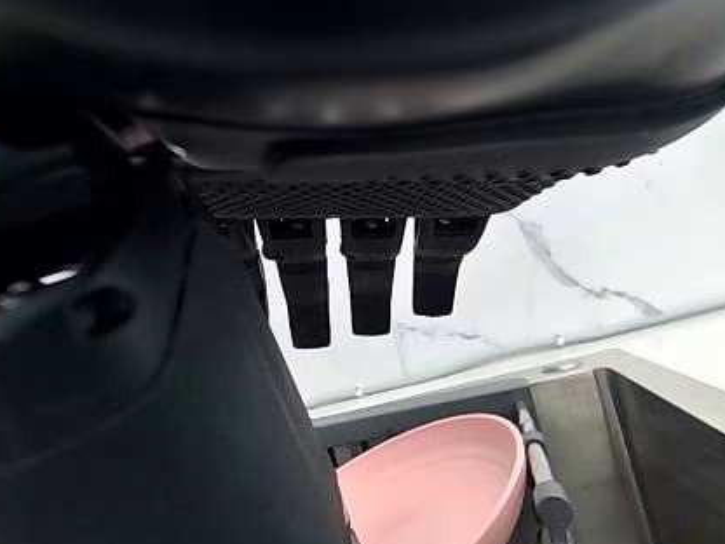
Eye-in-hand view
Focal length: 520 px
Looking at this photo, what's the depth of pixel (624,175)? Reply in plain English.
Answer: Looking through the camera, pixel (624,175) is about 0.493 m away.
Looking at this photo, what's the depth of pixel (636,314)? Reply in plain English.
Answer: Looking through the camera, pixel (636,314) is about 0.500 m away.
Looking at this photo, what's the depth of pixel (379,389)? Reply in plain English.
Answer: Looking through the camera, pixel (379,389) is about 0.585 m away.
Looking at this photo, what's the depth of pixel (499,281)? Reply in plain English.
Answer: Looking through the camera, pixel (499,281) is about 0.536 m away.
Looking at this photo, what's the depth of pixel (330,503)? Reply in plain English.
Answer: Looking through the camera, pixel (330,503) is about 0.078 m away.
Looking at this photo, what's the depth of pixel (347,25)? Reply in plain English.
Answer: Looking through the camera, pixel (347,25) is about 0.050 m away.
